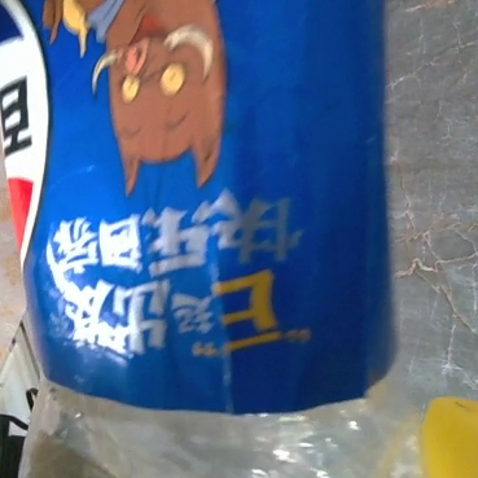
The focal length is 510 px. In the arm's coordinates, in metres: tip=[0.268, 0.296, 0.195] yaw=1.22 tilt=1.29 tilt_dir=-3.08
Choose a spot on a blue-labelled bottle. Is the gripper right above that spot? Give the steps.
Blue-labelled bottle: pixel (201, 157)
Spot straight below the gripper: right of the picture
Gap right in the picture ≈ 0.046 m (measured parallel to the ground, though from here the point appears left of the landing spot)
Gap up in the picture ≈ 0.015 m
Picture right, in the arm's axes = (cos(yaw), sin(yaw)) = (cos(1.22), sin(1.22)) = (0.344, 0.939)
Picture up, in the arm's axes = (-sin(yaw), cos(yaw)) = (-0.939, 0.344)
Move = gap right × picture right + gap up × picture up = 0.046 × (0.344, 0.939) + 0.015 × (-0.939, 0.344) = (0.002, 0.048) m
Goal = tip + move = (0.268, 0.296) + (0.002, 0.048) = (0.270, 0.344) m
Distance to move = √(0.002² + 0.048²) = 0.048 m
Lined up (within 0.02 m)? 0.048 ≥ 0.02, so no
